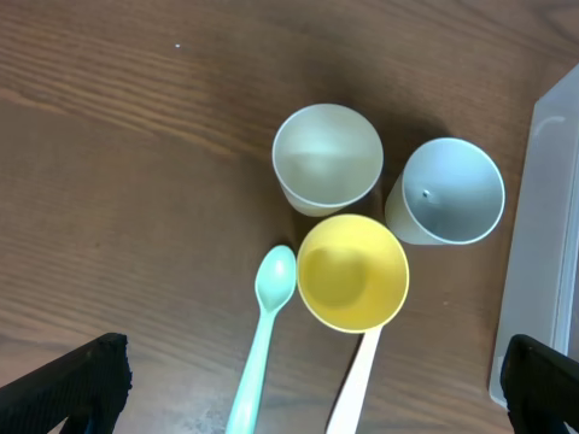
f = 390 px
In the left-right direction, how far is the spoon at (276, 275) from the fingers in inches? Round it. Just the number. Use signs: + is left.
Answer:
+1
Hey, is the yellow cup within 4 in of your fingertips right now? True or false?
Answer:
false
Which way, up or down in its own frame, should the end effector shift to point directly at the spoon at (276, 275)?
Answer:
down
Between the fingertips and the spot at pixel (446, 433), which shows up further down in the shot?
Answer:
the spot at pixel (446, 433)
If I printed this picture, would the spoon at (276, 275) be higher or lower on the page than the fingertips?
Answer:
higher
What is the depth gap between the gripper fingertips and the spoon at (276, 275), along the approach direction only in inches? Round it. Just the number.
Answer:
8
